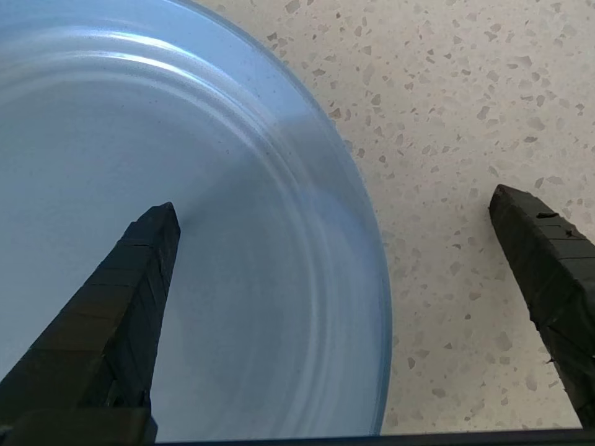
Question: How far off is the light-blue plate located at (61, 186) from whoever took this picture, in centimeters?
Answer: 13.7 cm

Question: Seen from the camera, which is farther off, the spot at (211, 137) or the spot at (86, 292)?
Answer: the spot at (211, 137)

Question: please estimate depth for the speckled countertop located at (525, 93)
In centimeters, please.
Answer: 12.8 cm

Question: Tell me how far into the scene the spot at (8, 344) sits, measured from the camera. In centimeters, please.
Answer: 13.3 cm

Question: The spot at (261, 254) or the spot at (65, 364): which one is nearer the camera?
Answer: the spot at (65, 364)

Question: Range to the spot at (134, 177), in centimeters?
Answer: 13.4 cm

Question: the depth at the spot at (40, 127), in centimeters?
Answer: 13.9 cm

